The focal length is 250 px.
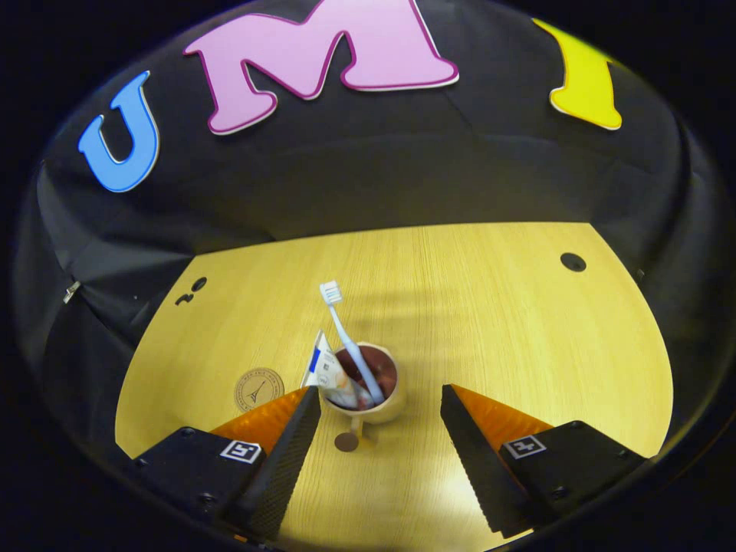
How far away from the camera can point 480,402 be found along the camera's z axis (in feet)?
0.342

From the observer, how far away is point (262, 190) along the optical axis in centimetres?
40.1

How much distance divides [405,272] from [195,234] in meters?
0.528

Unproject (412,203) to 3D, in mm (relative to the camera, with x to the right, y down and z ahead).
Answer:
(82, -153, 435)

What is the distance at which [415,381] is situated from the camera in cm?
27.0

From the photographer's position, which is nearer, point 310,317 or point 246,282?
point 310,317

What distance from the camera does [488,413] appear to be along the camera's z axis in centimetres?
9.2

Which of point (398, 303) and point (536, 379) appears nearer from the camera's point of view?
point (536, 379)

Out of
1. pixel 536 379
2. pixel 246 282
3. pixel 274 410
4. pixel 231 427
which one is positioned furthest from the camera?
pixel 246 282

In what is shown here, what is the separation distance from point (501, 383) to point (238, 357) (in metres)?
0.391

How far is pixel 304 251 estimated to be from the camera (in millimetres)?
534

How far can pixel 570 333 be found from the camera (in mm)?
251

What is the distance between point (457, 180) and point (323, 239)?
0.322m

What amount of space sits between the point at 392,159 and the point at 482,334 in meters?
0.321

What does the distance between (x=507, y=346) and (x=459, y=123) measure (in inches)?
14.32

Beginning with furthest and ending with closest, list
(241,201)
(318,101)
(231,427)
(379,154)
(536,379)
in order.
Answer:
(241,201) > (379,154) > (318,101) > (536,379) > (231,427)

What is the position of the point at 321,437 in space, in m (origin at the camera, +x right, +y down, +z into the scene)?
(-0.058, 0.219, 0.233)

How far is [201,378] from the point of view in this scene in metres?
0.325

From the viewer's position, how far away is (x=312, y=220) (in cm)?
48.2

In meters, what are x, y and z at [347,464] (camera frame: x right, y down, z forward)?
(-0.025, 0.241, 0.201)

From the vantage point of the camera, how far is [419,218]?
47.1 cm

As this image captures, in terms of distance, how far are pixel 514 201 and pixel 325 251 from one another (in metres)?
0.403

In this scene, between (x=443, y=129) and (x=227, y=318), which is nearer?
(x=443, y=129)
